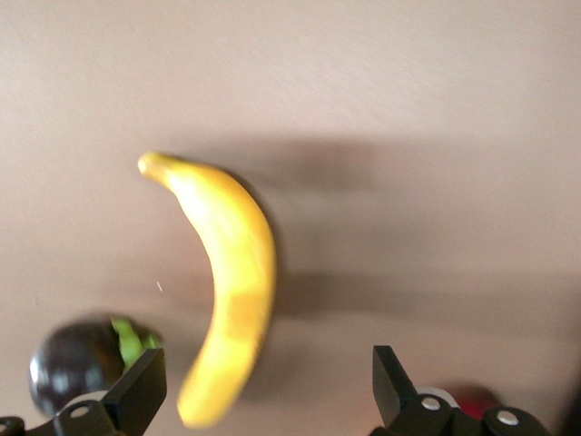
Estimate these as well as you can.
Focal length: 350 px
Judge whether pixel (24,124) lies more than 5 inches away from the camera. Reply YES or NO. YES.
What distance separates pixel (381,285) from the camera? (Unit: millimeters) Roughly 230 millimeters.
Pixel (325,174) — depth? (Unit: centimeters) Roughly 21.4 centimeters.
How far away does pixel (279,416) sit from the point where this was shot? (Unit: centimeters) Pixel (279,416) sits about 27.0 centimeters away.
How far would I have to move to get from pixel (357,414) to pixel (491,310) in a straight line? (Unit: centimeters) Looks like 12.4 centimeters.
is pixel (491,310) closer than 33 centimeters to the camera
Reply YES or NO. YES.
